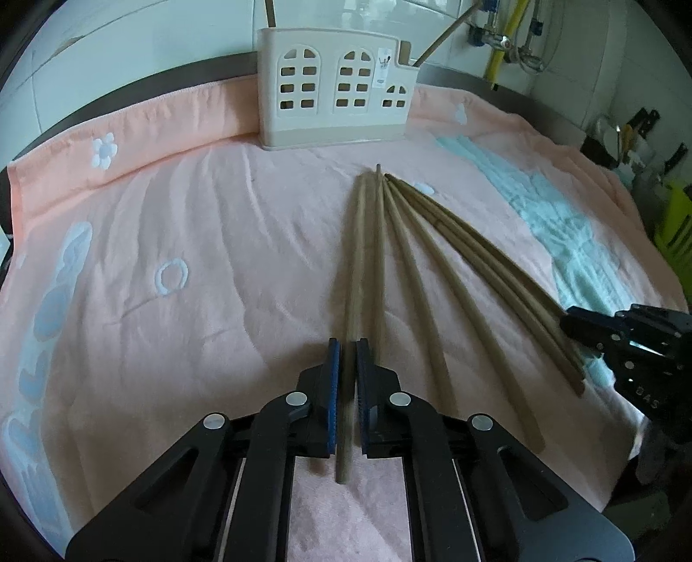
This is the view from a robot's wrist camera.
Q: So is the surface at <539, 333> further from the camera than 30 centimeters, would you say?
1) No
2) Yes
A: 1)
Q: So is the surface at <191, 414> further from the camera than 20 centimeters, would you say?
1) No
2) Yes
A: 1)
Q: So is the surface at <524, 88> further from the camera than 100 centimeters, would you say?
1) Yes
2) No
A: 2)
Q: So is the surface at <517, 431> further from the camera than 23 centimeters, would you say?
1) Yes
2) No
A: 2)
